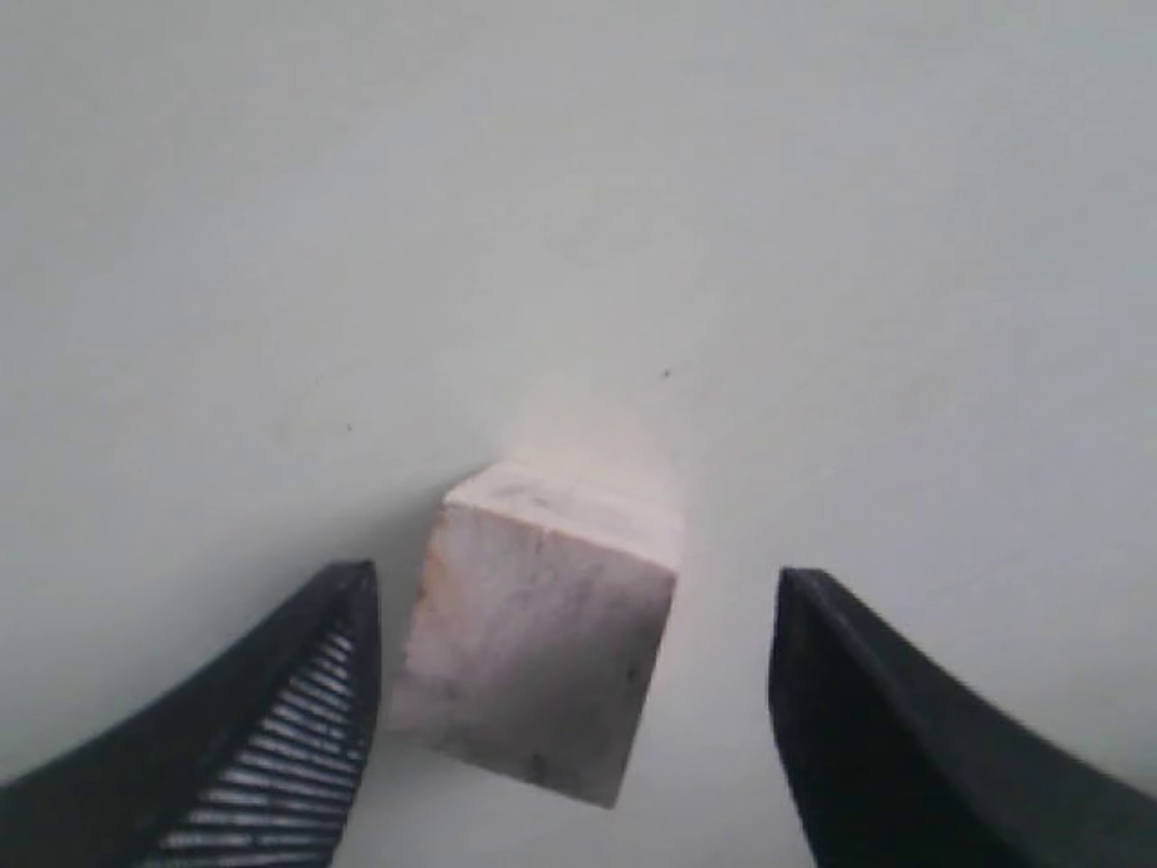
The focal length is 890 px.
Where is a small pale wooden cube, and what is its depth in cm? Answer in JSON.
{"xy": [548, 579], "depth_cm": 13.0}
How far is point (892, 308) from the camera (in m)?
0.16
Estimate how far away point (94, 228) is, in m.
0.18
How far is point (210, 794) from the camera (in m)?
0.07
